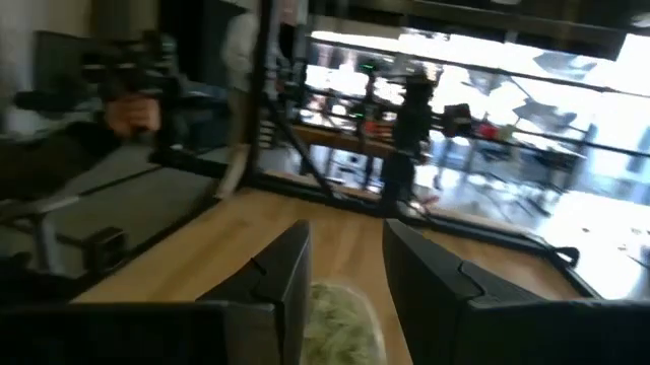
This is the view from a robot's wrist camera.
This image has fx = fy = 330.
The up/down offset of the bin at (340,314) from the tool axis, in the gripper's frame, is 8 in down.
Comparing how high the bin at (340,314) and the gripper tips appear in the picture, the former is lower.
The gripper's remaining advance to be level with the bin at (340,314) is 8 in.
